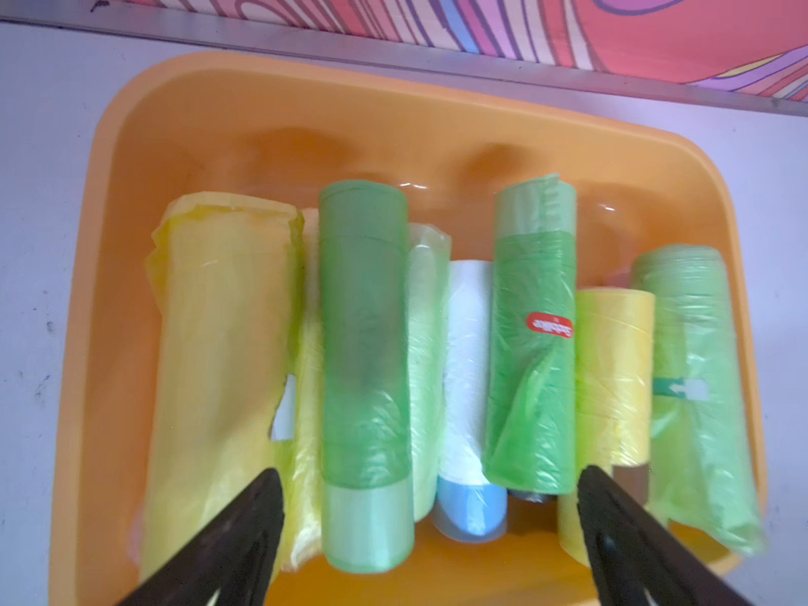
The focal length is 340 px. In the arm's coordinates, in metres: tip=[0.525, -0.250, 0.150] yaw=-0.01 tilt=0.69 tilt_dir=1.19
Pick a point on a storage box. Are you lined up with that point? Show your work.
Storage box: at (114, 293)
Where the gripper would land, going straight down: (394, 449)
Gap right in the image ≈ -0.112 m
Gap up in the image ≈ 0.059 m
Image right, in the arm's axes = (cos(yaw), sin(yaw)) = (cos(-0.01), sin(-0.01)) = (1.000, -0.010)
Image up, in the arm's axes = (-sin(yaw), cos(yaw)) = (0.010, 1.000)
Move = gap right × image right + gap up × image up = -0.112 × (1.000, -0.010) + 0.059 × (0.010, 1.000) = (-0.111, 0.060) m
Target = tip + move = (0.525, -0.250) + (-0.111, 0.060) = (0.414, -0.190) m
Length of the move = √((-0.111)² + 0.060²) = 0.126 m
Lined up (within 0.02 m)? 0.126 ≥ 0.02, so no
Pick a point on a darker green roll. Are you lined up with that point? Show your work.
Darker green roll: at (364, 340)
Where the gripper would land, going straight down: (394, 449)
Gap right in the image ≈ -0.012 m
Gap up in the image ≈ 0.041 m
Image right, in the arm's axes = (cos(yaw), sin(yaw)) = (cos(-0.01), sin(-0.01)) = (1.000, -0.010)
Image up, in the arm's axes = (-sin(yaw), cos(yaw)) = (0.010, 1.000)
Move = gap right × image right + gap up × image up = -0.012 × (1.000, -0.010) + 0.041 × (0.010, 1.000) = (-0.012, 0.041) m
Target = tip + move = (0.525, -0.250) + (-0.012, 0.041) = (0.513, -0.209) m
Length of the move = √((-0.012)² + 0.041²) = 0.043 m
Lined up (within 0.02 m)? 0.043 ≥ 0.02, so no
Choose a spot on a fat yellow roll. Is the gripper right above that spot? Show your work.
Fat yellow roll: at (218, 340)
Where the gripper would land, going straight down: (394, 449)
Gap right in the image ≈ -0.064 m
Gap up in the image ≈ 0.039 m
Image right, in the arm's axes = (cos(yaw), sin(yaw)) = (cos(-0.01), sin(-0.01)) = (1.000, -0.010)
Image up, in the arm's axes = (-sin(yaw), cos(yaw)) = (0.010, 1.000)
Move = gap right × image right + gap up × image up = -0.064 × (1.000, -0.010) + 0.039 × (0.010, 1.000) = (-0.064, 0.040) m
Target = tip + move = (0.525, -0.250) + (-0.064, 0.040) = (0.461, -0.210) m
Length of the move = √((-0.064)² + 0.040²) = 0.075 m
Lined up (within 0.02 m)? 0.075 ≥ 0.02, so no
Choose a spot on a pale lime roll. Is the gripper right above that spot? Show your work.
Pale lime roll: at (427, 367)
Where the gripper would land, going straight down: (394, 449)
Gap right in the image ≈ 0.025 m
Gap up in the image ≈ 0.029 m
Image right, in the arm's axes = (cos(yaw), sin(yaw)) = (cos(-0.01), sin(-0.01)) = (1.000, -0.010)
Image up, in the arm's axes = (-sin(yaw), cos(yaw)) = (0.010, 1.000)
Move = gap right × image right + gap up × image up = 0.025 × (1.000, -0.010) + 0.029 × (0.010, 1.000) = (0.025, 0.029) m
Target = tip + move = (0.525, -0.250) + (0.025, 0.029) = (0.550, -0.221) m
Length of the move = √(0.025² + 0.029²) = 0.038 m
Lined up (within 0.02 m)? 0.038 ≥ 0.02, so no
